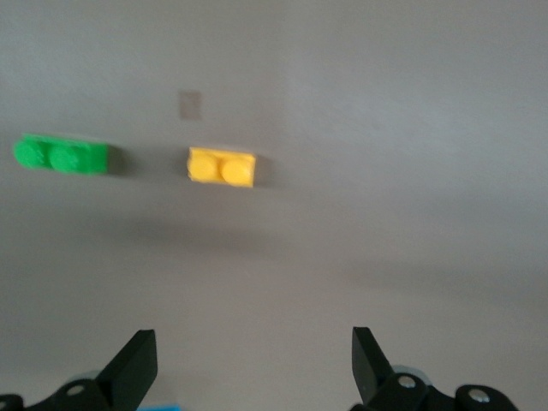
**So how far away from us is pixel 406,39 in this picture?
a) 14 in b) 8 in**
a) 14 in

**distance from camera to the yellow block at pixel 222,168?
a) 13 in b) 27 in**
a) 13 in

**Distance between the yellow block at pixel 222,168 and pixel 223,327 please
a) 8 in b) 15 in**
a) 8 in

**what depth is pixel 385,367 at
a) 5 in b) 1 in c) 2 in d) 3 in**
a) 5 in

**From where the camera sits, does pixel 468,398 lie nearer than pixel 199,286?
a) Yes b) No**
a) Yes

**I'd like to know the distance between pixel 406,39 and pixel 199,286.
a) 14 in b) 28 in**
a) 14 in

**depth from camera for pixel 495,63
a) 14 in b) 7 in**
a) 14 in

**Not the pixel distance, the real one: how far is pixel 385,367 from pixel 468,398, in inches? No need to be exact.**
1 in

